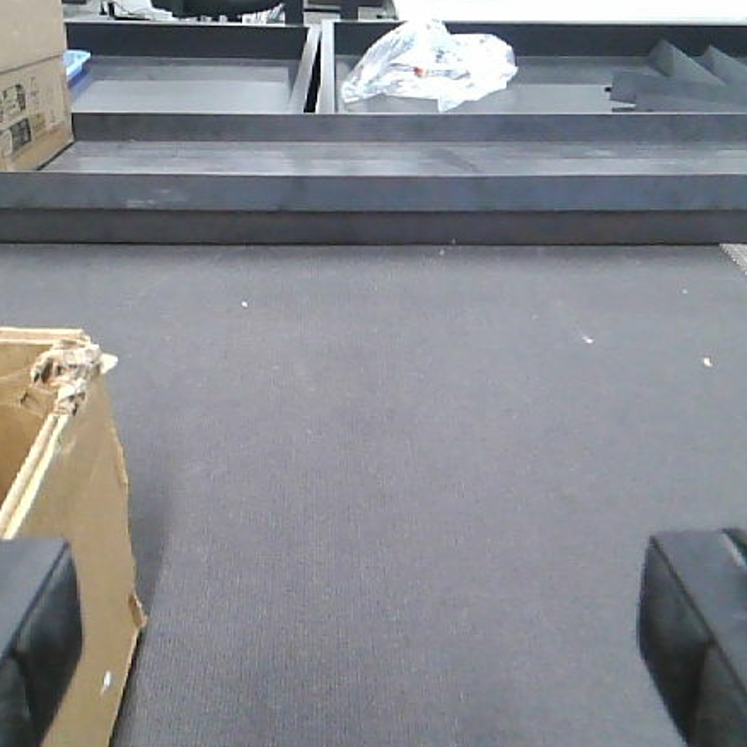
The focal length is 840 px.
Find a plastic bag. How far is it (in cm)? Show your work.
Location: (427, 62)
Opposite edges: (358, 60), (517, 69)
Span in pixels = √((517 - 358)² + (69 - 60)²) = 159 px
Real span ≈ 28.7 cm
Distance = focal length · real span / span in pixels = 840 · 28.7 / 159 = 151.6 cm
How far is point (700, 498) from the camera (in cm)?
57.4
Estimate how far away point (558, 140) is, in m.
1.11
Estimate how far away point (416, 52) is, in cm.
153.1
